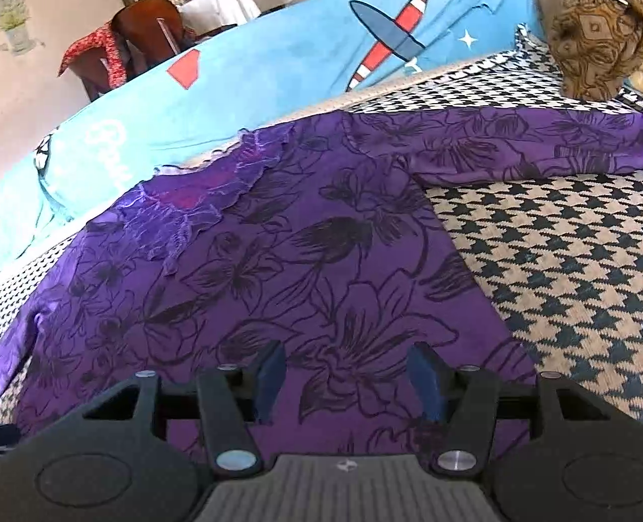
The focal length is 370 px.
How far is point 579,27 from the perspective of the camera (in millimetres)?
253

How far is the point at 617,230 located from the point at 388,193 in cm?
17.5

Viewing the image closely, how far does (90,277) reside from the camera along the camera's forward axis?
0.407 m

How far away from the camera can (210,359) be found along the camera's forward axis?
0.827 feet

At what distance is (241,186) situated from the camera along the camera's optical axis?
0.403 metres

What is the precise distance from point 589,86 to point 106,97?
688 mm

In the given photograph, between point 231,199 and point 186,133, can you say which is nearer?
point 231,199

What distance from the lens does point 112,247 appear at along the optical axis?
437 millimetres

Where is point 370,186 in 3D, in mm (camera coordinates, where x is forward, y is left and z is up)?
(307, -40, 62)

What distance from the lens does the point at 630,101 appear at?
0.920ft

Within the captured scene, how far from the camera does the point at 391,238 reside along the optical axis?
251 mm

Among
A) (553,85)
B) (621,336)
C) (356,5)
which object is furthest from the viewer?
(356,5)

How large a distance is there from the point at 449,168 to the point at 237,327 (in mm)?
207

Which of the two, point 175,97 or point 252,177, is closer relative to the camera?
point 252,177

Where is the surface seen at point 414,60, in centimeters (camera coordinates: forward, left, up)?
(47.8, -13.2, 29.3)

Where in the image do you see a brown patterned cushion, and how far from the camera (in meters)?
[609,14], 0.219 meters

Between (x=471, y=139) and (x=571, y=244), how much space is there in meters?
0.127

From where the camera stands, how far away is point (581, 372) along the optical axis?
154 millimetres
